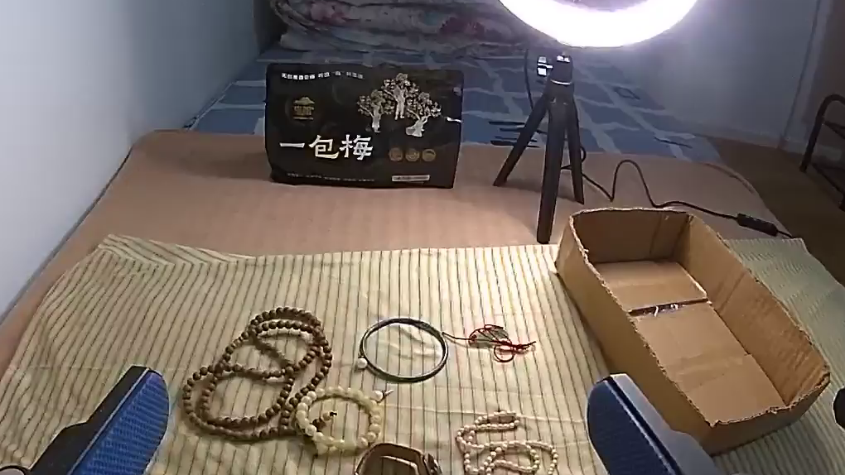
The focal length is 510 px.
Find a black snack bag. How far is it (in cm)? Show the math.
Position in the image: (336, 124)
Edge pixels: (266, 122), (460, 128)
Span in pixels = √((460 − 266)² + (128 − 122)²) = 194 px
True span ≈ 23.1 cm
Distance from the camera = focal length × true span ÷ span in pixels = 510 × 23.1 ÷ 194 = 60.7 cm
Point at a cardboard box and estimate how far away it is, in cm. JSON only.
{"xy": [677, 314], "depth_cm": 42.6}
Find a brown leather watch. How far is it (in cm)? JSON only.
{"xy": [428, 472], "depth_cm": 29.1}
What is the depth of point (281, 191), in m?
0.61
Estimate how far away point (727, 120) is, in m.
1.74
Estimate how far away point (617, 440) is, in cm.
8.7
